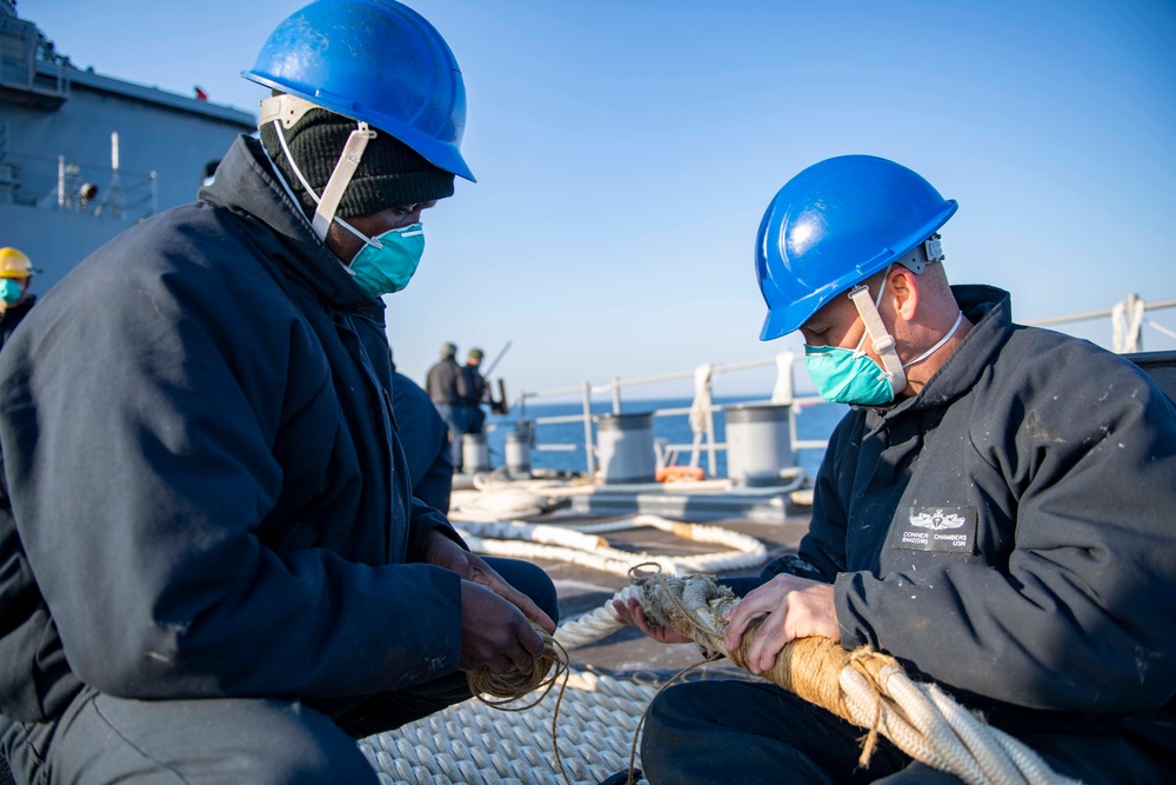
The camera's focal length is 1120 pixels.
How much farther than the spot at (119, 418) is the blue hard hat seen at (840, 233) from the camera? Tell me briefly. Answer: 1.2 feet behind.
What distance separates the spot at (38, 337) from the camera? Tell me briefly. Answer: Looks like 4.0 feet.
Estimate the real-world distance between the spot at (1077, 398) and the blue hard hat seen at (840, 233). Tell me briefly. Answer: About 1.3 feet.
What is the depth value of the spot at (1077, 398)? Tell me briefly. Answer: Somewhere near 4.3 feet.
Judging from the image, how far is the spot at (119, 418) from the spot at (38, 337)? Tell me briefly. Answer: Estimated: 0.5 feet.
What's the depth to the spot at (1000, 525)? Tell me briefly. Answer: That's 4.5 feet.
